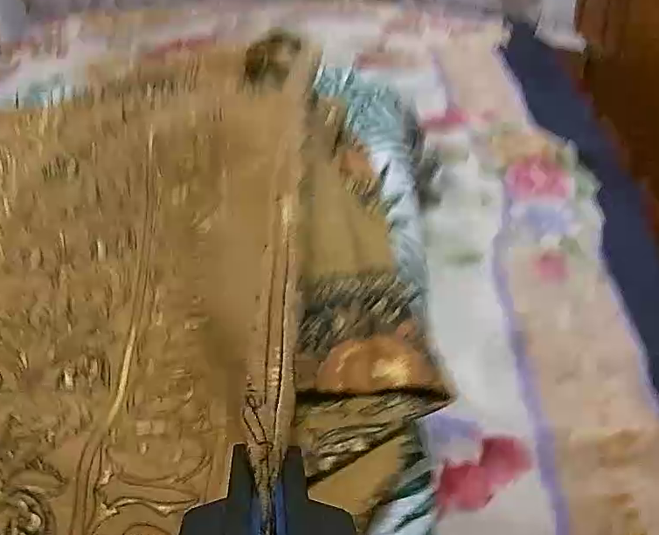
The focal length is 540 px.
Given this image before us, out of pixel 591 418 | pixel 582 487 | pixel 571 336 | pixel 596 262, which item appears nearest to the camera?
pixel 582 487

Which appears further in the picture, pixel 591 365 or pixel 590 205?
pixel 590 205

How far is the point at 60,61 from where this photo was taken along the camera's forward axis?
1.201 metres

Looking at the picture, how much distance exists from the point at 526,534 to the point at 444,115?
763 mm

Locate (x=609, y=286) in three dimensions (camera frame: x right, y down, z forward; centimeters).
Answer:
(38.5, 1.7, 67.6)

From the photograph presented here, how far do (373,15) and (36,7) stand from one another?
1519 millimetres

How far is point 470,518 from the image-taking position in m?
0.416

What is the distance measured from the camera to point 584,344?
0.604m

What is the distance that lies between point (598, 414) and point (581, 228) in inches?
12.88

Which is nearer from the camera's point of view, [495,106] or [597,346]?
[597,346]

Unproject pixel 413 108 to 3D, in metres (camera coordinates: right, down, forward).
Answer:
(0.162, -0.299, 0.987)

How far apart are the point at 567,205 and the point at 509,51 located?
646mm

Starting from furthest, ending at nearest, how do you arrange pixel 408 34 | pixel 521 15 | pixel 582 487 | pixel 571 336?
pixel 521 15 > pixel 408 34 > pixel 571 336 > pixel 582 487

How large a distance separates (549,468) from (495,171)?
1.697 ft

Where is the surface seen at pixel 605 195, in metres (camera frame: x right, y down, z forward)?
(0.466, -0.130, 0.829)

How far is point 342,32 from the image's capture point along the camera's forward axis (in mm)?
1278

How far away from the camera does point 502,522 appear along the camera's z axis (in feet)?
1.356

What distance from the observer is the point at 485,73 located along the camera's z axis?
3.704 feet

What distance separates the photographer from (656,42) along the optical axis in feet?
4.385

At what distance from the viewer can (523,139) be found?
0.926 meters

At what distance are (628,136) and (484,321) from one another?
4.433 ft

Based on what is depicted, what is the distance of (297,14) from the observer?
138.6 cm

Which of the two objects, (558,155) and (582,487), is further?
(558,155)
